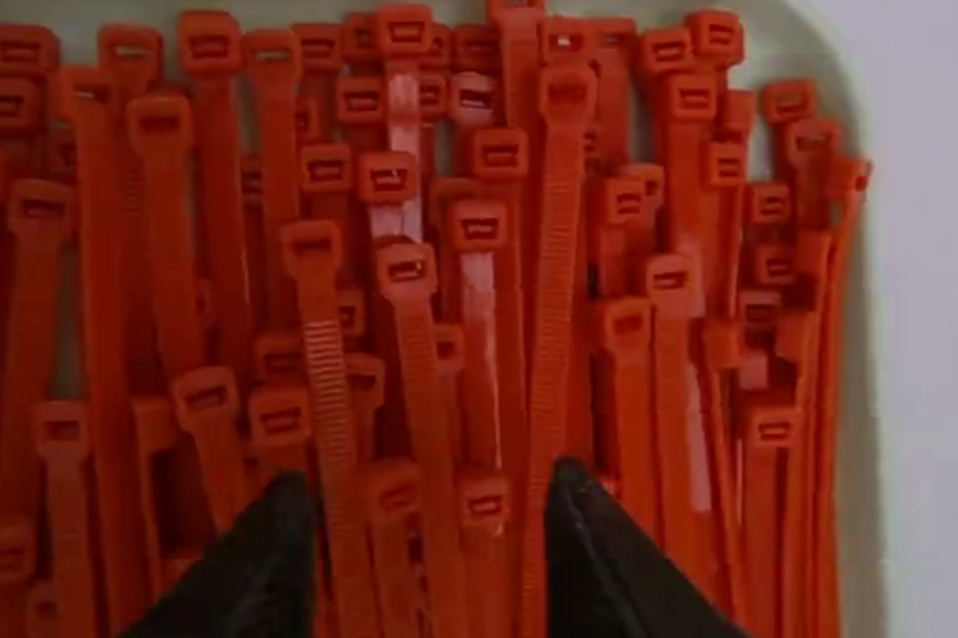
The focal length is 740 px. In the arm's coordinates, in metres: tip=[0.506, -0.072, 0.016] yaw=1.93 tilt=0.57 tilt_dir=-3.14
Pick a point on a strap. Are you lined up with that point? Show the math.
Strap: at (405, 271)
Where the gripper would land: (401, 463)
Gap right in the picture ≈ 0.001 m
Gap up in the picture ≈ 0.031 m
Picture right, in the arm's axes = (cos(yaw), sin(yaw)) = (cos(1.93), sin(1.93)) = (-0.352, 0.936)
Picture up, in the arm's axes = (-sin(yaw), cos(yaw)) = (-0.936, -0.352)
Move = gap right × picture right + gap up × picture up = 0.001 × (-0.352, 0.936) + 0.031 × (-0.936, -0.352) = (-0.029, -0.010) m
Target = tip + move = (0.506, -0.072) + (-0.029, -0.010) = (0.477, -0.082) m
Length of the move = √((-0.029)² + (-0.010)²) = 0.031 m
Lined up (within 0.02 m)? 0.031 ≥ 0.02, so no
